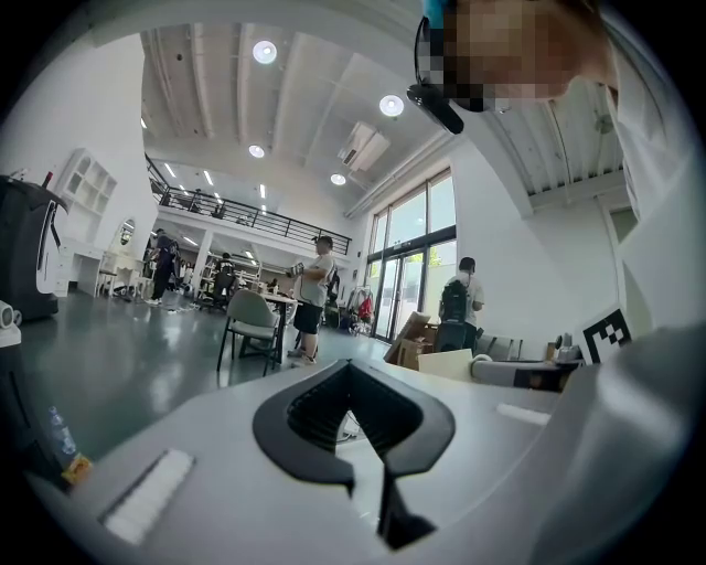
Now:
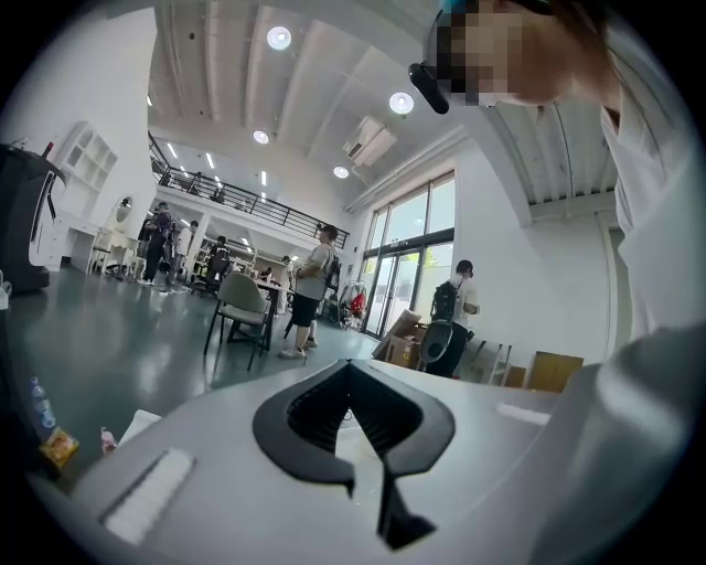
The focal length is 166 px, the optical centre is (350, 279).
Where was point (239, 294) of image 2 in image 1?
[249, 310]
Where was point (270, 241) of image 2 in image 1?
[274, 252]
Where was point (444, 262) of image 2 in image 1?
[448, 260]
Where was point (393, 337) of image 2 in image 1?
[403, 339]
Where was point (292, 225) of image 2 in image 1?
[294, 235]
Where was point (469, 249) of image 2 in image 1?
[472, 246]
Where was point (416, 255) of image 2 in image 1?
[420, 255]
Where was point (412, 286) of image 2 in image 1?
[418, 287]
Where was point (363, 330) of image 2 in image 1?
[373, 334]
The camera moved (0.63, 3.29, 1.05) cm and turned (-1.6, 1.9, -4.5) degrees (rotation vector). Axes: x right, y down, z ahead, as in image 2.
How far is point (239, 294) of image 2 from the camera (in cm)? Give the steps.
In image 1: (249, 310)
Lens distortion: too large to triangulate
Depth ≈ 118.1 cm
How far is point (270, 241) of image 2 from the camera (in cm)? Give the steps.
In image 1: (274, 252)
Lens distortion: small
With the camera's turn undone = (274, 252) rotated by (1.6, -1.9, 4.5) degrees = (269, 241)
Shift in x = 269 − 270 = -1 px, too small to triangulate
Depth ≈ 593.0 cm
